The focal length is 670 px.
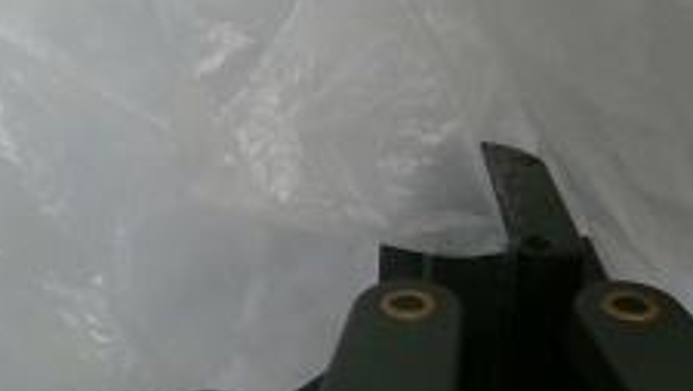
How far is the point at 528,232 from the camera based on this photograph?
88mm

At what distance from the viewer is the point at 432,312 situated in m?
0.08

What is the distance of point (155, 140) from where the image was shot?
0.18 metres

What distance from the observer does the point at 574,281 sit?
0.08 metres

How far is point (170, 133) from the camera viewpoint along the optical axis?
0.575ft

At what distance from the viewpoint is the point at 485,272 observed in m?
0.09

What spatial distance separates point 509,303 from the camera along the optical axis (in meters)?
0.08

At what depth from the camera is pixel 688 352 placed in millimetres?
65
